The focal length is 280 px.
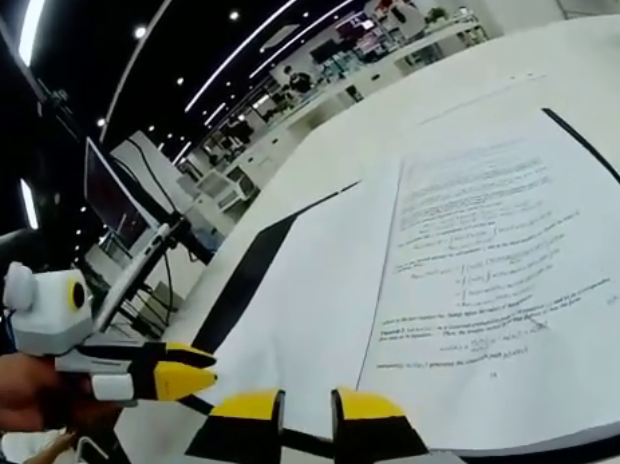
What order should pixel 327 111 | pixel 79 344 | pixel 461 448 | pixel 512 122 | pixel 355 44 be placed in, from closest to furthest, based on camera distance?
pixel 461 448
pixel 79 344
pixel 512 122
pixel 327 111
pixel 355 44

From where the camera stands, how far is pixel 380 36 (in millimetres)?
3946

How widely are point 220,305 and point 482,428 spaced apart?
1.204 ft

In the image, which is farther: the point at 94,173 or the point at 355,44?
the point at 355,44

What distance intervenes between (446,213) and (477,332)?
109mm

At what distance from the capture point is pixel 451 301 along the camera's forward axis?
141mm

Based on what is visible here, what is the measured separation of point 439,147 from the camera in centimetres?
29.1

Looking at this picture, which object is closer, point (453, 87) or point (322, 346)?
point (322, 346)

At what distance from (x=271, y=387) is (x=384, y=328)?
0.095 m

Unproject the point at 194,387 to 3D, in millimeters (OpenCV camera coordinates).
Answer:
(-92, 121, 186)

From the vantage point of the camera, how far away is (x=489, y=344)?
0.106 m

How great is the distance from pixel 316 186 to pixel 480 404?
1.446 ft

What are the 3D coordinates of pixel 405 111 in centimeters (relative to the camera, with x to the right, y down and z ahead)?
(19.2, -25.0, 52.1)

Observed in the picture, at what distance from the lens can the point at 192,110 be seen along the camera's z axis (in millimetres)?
5086

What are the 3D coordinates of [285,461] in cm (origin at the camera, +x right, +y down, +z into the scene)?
(-1.4, 13.9, 13.0)

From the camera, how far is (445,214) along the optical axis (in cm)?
20.2

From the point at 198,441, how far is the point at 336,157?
1.818 ft

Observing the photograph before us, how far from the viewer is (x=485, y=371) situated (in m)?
0.097

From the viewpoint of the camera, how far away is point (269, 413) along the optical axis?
77mm

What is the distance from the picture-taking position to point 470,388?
0.096m

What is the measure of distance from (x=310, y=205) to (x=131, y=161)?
469.3 centimetres

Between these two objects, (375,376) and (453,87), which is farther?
(453,87)

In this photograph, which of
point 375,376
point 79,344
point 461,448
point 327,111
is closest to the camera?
point 461,448
